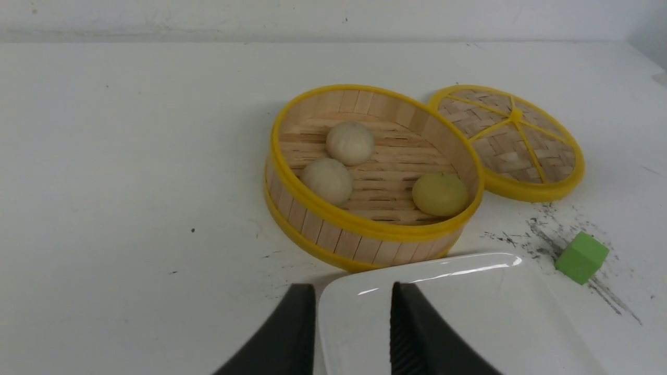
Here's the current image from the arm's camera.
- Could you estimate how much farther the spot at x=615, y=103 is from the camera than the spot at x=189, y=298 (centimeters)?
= 43
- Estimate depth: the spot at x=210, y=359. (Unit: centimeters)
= 36
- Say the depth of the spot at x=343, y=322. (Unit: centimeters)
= 40
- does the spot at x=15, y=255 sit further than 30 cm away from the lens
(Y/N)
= Y
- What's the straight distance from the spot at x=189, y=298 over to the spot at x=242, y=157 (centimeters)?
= 19
